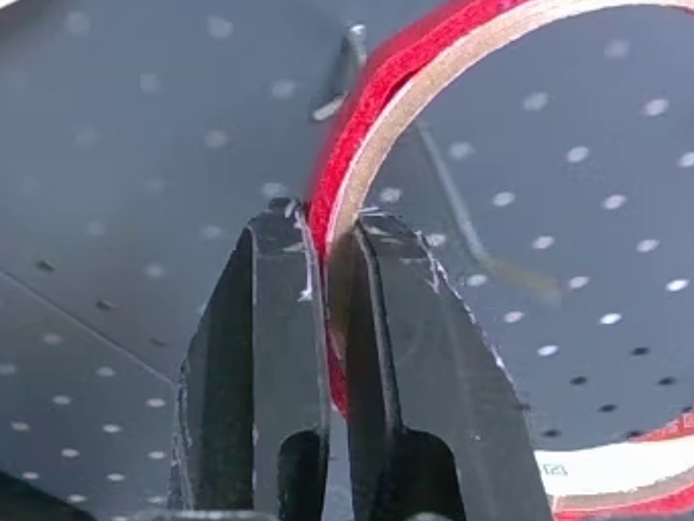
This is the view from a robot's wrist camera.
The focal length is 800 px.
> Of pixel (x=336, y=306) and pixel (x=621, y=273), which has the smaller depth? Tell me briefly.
Pixel (x=336, y=306) is closer.
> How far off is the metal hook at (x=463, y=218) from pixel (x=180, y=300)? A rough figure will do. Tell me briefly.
Around 10 cm.
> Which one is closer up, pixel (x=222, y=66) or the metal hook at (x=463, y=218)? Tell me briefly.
It's pixel (x=222, y=66).
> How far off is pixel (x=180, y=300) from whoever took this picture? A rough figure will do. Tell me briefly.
Close to 27 cm.
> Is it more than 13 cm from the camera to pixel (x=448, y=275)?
yes
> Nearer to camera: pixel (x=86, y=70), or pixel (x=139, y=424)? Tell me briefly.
Pixel (x=86, y=70) is closest.
